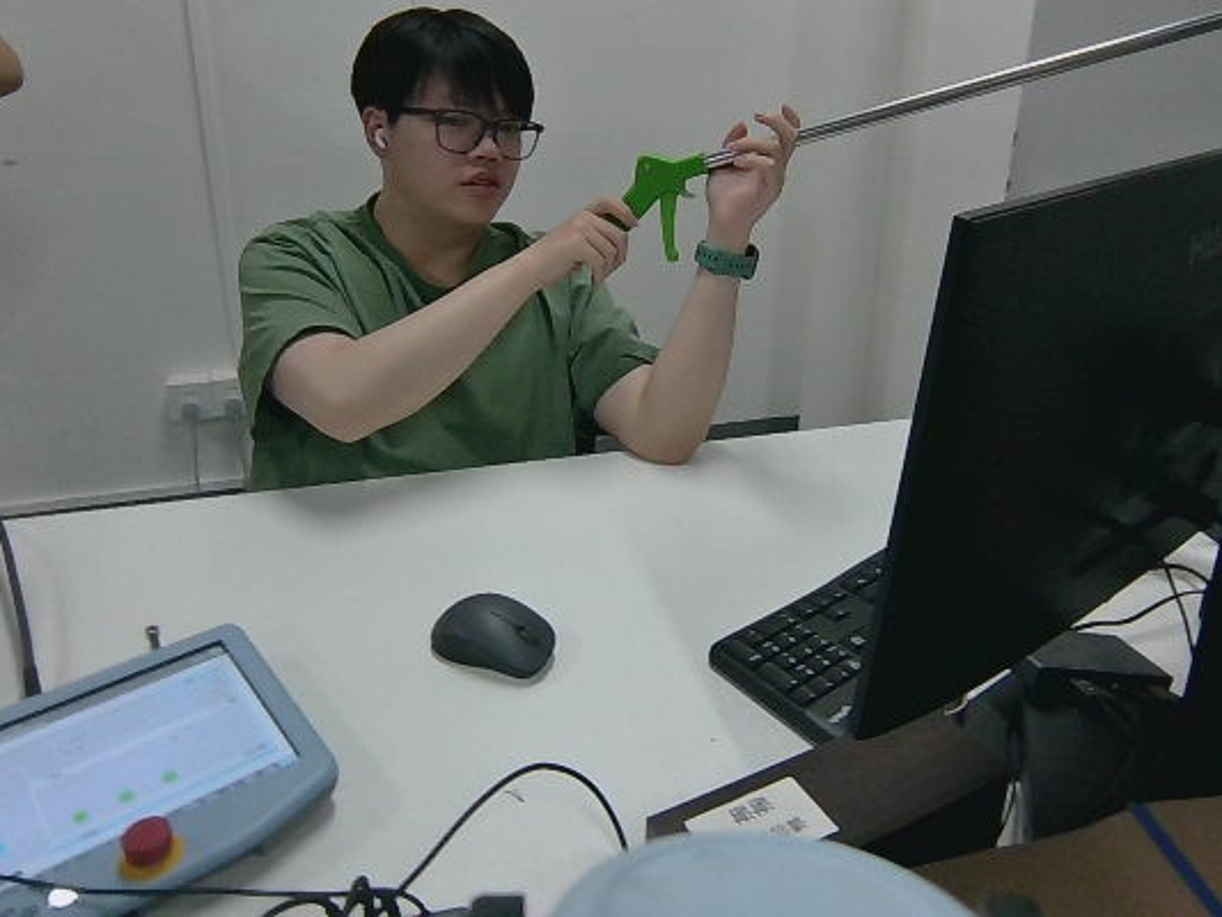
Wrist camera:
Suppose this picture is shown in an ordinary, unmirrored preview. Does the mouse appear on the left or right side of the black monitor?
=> left
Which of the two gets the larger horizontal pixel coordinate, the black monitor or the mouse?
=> the black monitor
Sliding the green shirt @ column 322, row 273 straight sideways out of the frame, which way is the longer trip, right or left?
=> right
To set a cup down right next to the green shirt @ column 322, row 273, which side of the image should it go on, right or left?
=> left
